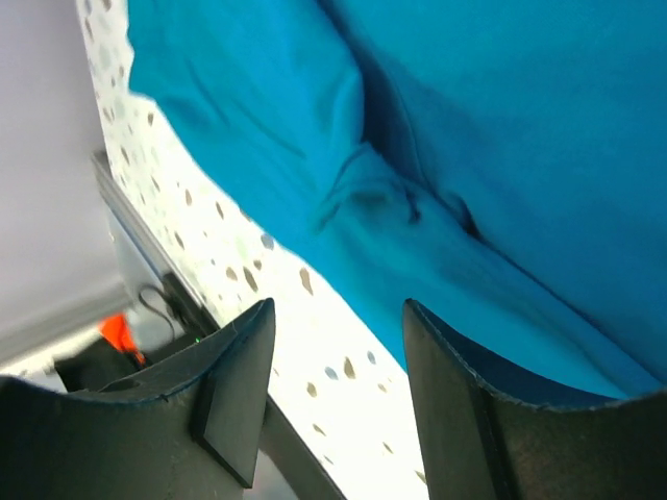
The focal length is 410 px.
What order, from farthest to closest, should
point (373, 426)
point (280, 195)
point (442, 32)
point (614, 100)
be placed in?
point (373, 426) → point (280, 195) → point (442, 32) → point (614, 100)

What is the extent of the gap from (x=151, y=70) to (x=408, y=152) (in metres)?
0.202

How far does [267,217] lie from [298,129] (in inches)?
2.67

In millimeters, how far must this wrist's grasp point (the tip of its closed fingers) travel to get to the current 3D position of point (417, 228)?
41

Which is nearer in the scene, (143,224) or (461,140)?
(461,140)

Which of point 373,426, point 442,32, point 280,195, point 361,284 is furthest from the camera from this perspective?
point 373,426

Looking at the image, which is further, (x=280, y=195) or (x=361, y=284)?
(x=280, y=195)

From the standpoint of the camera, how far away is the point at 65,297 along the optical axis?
2.158 ft

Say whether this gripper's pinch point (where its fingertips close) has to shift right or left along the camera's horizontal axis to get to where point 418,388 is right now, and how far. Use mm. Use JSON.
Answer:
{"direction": "right", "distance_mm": 24}

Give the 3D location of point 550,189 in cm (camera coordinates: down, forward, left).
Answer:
(-2.0, 12.0, -6.2)

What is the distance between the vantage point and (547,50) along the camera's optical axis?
10.6 centimetres

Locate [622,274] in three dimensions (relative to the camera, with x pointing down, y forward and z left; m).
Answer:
(0.005, 0.115, -0.079)

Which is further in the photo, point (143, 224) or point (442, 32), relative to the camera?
point (143, 224)

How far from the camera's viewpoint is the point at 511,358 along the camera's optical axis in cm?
14.9

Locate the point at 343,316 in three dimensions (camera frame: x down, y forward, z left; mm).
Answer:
(35, 240, -1)

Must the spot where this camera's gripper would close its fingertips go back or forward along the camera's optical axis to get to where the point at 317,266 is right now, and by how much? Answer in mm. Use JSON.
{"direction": "forward", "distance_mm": 63}

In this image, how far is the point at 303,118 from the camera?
0.159m

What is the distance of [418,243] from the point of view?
0.157 m

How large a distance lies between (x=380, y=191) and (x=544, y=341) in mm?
77

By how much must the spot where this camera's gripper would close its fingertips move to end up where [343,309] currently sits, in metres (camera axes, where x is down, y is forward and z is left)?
(0.013, 0.088, -0.002)

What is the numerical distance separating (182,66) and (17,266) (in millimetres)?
494

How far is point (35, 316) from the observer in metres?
0.643

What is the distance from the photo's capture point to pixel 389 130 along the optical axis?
0.154 metres

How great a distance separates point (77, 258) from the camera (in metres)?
0.619

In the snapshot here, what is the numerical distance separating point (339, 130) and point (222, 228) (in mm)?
197

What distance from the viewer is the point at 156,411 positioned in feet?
0.180

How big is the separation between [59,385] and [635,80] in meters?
0.423
